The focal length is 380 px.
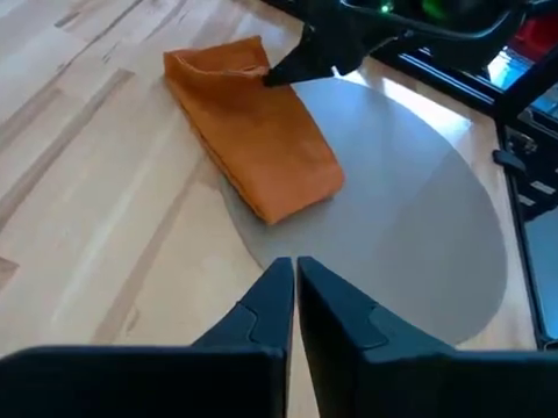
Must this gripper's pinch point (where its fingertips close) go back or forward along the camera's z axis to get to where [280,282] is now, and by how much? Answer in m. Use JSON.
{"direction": "back", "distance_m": 0.023}

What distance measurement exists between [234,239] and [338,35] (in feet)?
0.64

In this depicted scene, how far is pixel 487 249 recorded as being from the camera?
1.556 feet

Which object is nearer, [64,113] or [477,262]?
[64,113]

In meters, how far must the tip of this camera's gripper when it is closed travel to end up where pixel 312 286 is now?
0.02

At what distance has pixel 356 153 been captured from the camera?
478mm

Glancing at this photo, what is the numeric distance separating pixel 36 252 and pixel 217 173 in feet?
0.58

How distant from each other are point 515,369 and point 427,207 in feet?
1.52

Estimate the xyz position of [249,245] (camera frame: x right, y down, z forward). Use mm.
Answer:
(-28, 34, 348)

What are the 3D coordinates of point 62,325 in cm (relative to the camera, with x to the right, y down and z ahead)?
(-15.4, 8.3, 25.4)

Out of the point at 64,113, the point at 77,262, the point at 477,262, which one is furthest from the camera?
the point at 477,262

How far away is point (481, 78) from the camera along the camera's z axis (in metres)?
0.67

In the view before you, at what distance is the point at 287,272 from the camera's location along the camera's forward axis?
0.10m

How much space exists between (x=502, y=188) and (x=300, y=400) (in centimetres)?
44.1

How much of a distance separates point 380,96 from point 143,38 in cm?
34.0

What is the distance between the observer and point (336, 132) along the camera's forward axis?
1.591 feet

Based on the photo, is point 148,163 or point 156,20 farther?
point 156,20

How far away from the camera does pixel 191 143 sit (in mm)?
386

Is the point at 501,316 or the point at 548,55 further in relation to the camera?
the point at 548,55

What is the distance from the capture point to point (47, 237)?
281 millimetres

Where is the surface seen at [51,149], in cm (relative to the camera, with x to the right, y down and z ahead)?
(-20.3, -5.4, 32.1)

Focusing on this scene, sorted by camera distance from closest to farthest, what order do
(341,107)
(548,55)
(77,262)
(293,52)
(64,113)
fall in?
(77,262) → (64,113) → (293,52) → (341,107) → (548,55)

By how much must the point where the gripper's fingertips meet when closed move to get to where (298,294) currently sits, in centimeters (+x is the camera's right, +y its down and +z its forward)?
(0.2, -0.1, -2.3)

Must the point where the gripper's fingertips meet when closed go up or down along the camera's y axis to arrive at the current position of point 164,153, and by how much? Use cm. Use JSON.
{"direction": "up", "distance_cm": 7.5}

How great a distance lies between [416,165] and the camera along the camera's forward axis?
511 millimetres

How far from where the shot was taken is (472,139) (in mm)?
601

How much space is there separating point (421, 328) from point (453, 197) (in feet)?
0.67
